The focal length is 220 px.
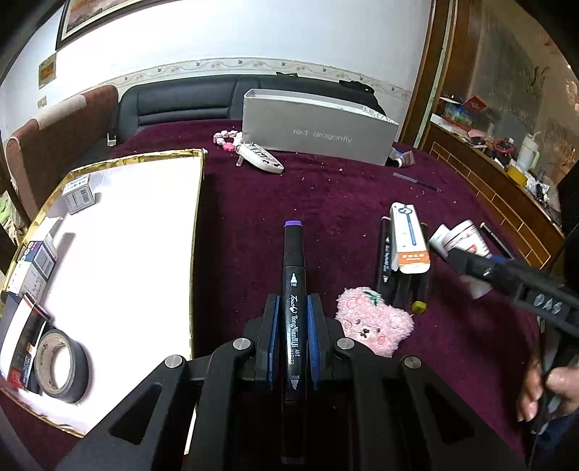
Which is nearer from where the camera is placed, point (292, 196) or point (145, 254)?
point (145, 254)

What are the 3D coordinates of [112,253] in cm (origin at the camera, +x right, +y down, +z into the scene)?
(-17.6, 0.8, 16.7)

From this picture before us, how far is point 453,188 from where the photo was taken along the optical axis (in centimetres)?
41.6

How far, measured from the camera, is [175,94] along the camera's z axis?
3.162 ft

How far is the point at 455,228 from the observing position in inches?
5.58

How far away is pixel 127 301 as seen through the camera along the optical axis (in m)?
0.141

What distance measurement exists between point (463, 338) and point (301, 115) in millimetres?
380

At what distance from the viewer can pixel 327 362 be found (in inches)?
2.77

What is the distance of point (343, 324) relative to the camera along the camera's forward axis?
0.424 feet

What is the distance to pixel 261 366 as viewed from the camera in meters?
0.070

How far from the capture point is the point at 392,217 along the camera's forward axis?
0.816 ft

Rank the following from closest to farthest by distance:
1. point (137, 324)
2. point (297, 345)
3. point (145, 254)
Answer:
point (297, 345)
point (137, 324)
point (145, 254)

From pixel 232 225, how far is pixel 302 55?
152.9cm

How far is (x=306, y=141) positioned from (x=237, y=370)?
37.0 cm

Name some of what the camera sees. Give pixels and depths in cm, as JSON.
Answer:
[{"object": "dark red worktop", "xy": [326, 202], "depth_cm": 27.6}, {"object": "gold-edged tray", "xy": [144, 241], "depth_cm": 18.6}, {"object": "black marker", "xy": [294, 290], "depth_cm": 11.4}]

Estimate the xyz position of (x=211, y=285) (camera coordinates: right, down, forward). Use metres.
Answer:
(-0.064, 0.033, 0.171)

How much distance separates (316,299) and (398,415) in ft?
0.228

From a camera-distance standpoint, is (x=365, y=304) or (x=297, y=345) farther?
(x=365, y=304)
